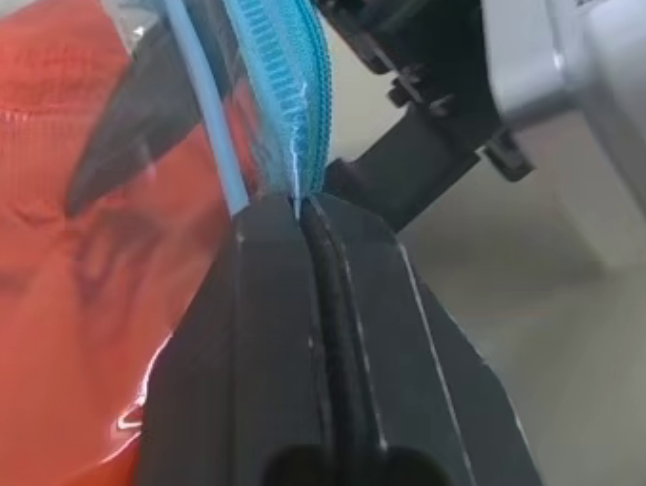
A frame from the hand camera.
How far is the spot at (303, 324) from me, looking through this camera? approx. 6.7 cm
Tell me how far into the scene the spot at (616, 464) sits, measured from the camera. approx. 16.8 cm
Quick one: the spot at (395, 37) or the spot at (566, 101), which is farther out from the camera? the spot at (395, 37)
How far from the spot at (460, 399) is the spot at (616, 464)? approx. 11.9 cm
